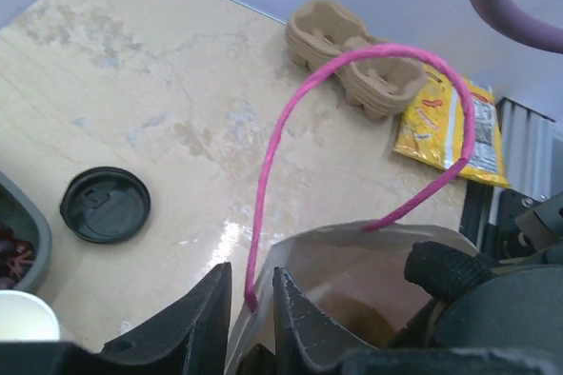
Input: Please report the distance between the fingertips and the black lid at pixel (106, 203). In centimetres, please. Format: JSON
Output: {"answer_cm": 32.9}
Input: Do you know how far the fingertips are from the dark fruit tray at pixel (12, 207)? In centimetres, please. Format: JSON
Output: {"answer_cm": 36.2}
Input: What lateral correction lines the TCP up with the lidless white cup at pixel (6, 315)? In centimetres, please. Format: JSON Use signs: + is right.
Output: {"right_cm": -19.7}
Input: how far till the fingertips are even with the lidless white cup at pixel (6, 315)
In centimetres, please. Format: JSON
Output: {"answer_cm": 5.1}
